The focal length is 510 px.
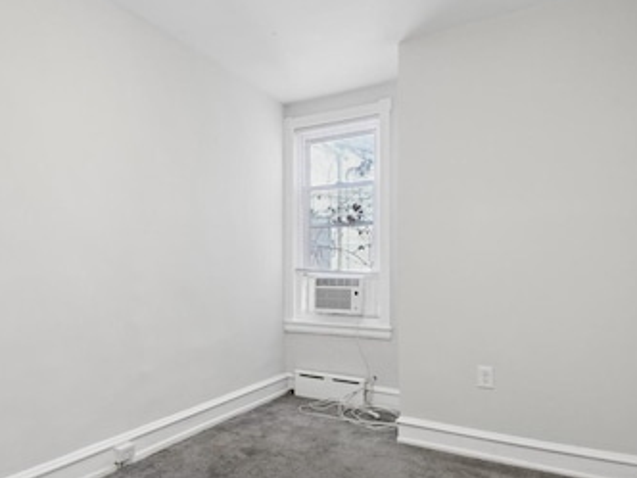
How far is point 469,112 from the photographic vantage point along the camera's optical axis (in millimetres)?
3352

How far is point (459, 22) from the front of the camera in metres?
3.35

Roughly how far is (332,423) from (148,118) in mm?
2426

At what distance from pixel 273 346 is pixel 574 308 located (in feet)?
7.20

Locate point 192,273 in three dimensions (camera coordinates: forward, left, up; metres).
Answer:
(3.30, 0.86, -0.24)

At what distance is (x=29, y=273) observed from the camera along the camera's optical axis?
2.11 metres

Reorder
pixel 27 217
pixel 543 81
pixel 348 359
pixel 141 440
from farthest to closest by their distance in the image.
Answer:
pixel 348 359 > pixel 543 81 > pixel 141 440 > pixel 27 217

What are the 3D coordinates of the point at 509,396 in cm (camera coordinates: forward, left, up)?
(318, -104, -92)

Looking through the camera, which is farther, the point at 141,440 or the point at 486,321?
the point at 486,321

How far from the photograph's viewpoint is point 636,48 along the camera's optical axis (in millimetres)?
3051

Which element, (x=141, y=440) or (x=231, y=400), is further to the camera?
(x=231, y=400)

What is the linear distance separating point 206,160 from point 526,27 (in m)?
2.03

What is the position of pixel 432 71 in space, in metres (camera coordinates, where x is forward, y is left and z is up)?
(3.45, -0.65, 1.03)

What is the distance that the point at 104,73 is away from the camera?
8.52 feet

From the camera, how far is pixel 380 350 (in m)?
4.18

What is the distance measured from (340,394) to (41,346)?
2.57 m

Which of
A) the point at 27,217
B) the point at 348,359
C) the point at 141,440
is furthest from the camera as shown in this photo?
the point at 348,359

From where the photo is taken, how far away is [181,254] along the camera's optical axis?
3.19 meters

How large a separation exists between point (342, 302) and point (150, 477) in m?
2.21

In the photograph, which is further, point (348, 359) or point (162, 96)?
point (348, 359)

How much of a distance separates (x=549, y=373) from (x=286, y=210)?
2.35 meters

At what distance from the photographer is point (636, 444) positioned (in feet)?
9.63

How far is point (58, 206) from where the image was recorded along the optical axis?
7.47ft
